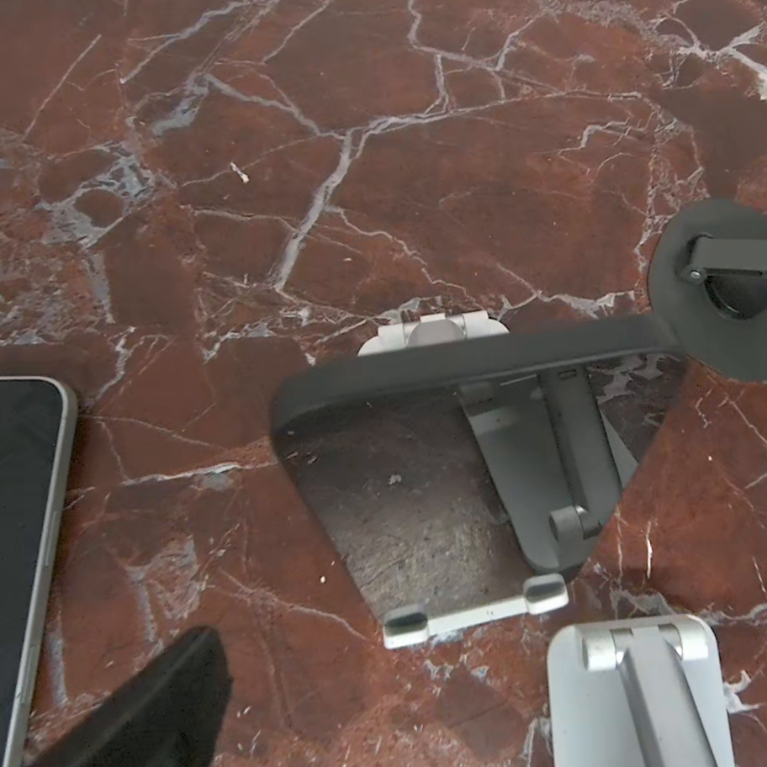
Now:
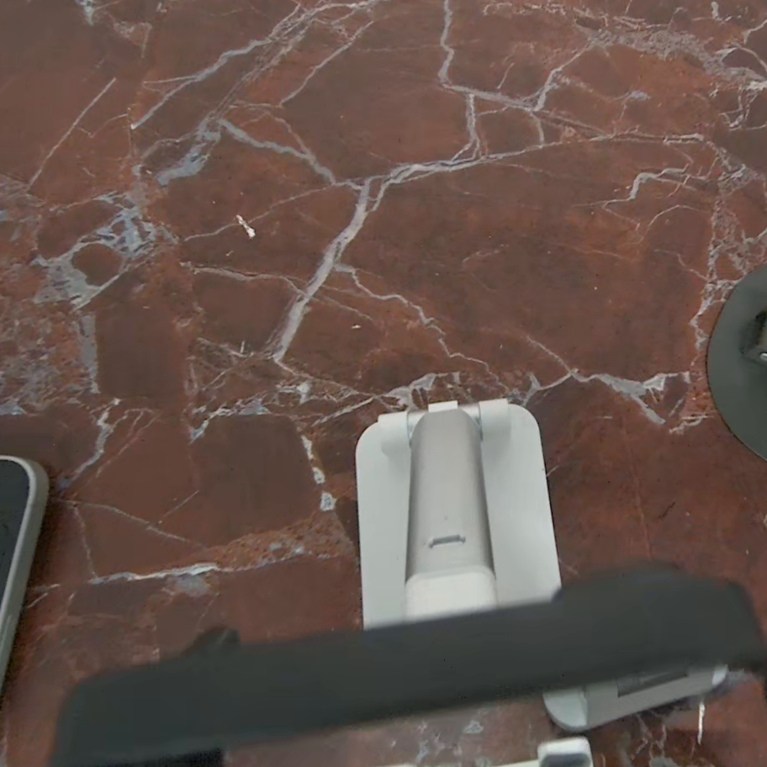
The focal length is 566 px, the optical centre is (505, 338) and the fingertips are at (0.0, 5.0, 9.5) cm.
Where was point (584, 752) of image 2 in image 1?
[559, 581]
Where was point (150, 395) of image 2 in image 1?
[163, 323]
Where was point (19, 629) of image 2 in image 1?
[62, 525]
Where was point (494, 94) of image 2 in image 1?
[459, 55]
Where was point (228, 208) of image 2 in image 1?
[221, 156]
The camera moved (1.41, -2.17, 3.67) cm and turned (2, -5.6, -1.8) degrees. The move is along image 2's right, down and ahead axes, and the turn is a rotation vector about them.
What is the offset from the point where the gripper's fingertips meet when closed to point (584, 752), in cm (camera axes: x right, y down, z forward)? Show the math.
Same point in image 1: (559, 581)
Lens distortion: small
Corrected for the turn = (559, 581) rotated by (-2, 5.6, 1.8) degrees = (609, 611)
Shift in y = 611 - 752 = -141 px
Pixels from centre = 611 - 338 = 273 px
Depth = (focal length × move down - pixels from centre × move ahead) / shift = (566 × (-2.17) - 273 × 3.67) / (-141) = (-1228.22 - 1001.91) / (-141) = -2230.13 / (-141) = 15.8 cm
Right of the camera ≈ 2.2 cm
Down from the camera ≈ 10.8 cm
Offset = (right, down, depth) - fingertips = (2.2, 10.8, 15.8) - (0.0, 5.0, 9.5) = (2.2, 5.8, 6.3) cm
If I closed now, would that point be between the fingertips? no
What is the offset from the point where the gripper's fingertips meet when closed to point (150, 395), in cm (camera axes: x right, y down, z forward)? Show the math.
Same point in image 1: (163, 323)
Lens distortion: small
Corrected for the turn = (163, 323) rotated by (-2, 5.6, 1.8) degrees = (235, 334)
Shift in x = 235 - 150 = 85 px
Pixels from centre = 235 - 505 = -270 px
Depth = (focal length × move right - pixels from centre × move ahead) / shift = (566 × 1.41 - (-270) × 3.67) / 85 = (798.06 - (-990.9)) / 85 = 1788.96 / 85 = 21.0 cm
Right of the camera = (x - centre x) × depth / focal length = (150 - 505) × 21.0 / 566 = -13.2 cm
Down from the camera = (y - centre y) × depth / focal length = (395 - 338) × 21.0 / 566 = 2.1 cm
Offset = (right, down, depth) - fingertips = (-13.2, 2.1, 21.0) - (0.0, 5.0, 9.5) = (-13.2, -2.9, 11.5) cm
If I closed now, would that point be between the fingertips? no
